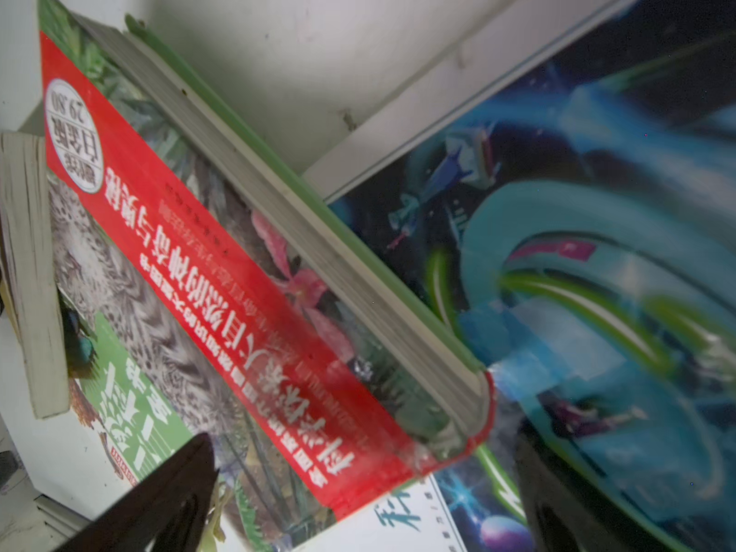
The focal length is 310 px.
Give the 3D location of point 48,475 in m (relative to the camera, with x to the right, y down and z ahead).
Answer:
(-0.469, 0.272, 0.439)

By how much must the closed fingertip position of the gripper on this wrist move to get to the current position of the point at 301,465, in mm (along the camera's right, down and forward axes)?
(-21, 11, 12)

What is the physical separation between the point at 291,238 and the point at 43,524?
792 mm

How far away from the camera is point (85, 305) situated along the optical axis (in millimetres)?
151

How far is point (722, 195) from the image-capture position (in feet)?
0.230

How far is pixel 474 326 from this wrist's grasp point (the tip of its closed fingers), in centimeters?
5.1

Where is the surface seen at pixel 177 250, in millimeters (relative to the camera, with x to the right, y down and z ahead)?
(-65, -8, 103)

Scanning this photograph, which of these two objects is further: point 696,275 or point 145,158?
point 145,158

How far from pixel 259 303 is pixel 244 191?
3.1 cm

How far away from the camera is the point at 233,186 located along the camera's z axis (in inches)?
3.39

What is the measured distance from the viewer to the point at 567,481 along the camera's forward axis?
93mm

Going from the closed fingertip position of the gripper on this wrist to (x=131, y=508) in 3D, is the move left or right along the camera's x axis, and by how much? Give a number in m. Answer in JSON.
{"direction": "left", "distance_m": 0.048}

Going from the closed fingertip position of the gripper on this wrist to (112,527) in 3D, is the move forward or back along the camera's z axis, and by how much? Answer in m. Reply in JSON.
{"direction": "back", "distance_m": 0.036}

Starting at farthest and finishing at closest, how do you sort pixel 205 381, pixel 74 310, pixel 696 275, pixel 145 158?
pixel 74 310 > pixel 205 381 > pixel 145 158 > pixel 696 275

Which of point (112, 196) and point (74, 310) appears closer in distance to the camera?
point (112, 196)

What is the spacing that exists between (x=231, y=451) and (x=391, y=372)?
0.088m

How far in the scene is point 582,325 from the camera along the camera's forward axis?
0.088m

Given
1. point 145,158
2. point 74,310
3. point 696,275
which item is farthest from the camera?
point 74,310

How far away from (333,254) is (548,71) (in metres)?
0.068

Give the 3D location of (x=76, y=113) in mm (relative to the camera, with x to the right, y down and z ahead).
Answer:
(-105, -54, 107)

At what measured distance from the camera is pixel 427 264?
10.2 cm

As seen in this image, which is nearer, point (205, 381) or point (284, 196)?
point (284, 196)

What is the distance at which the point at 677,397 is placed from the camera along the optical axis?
83 mm

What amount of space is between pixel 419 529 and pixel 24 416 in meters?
0.577

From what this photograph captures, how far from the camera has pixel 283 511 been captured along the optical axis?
4.79 inches

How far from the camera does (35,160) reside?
5.78 inches

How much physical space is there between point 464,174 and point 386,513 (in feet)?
0.457
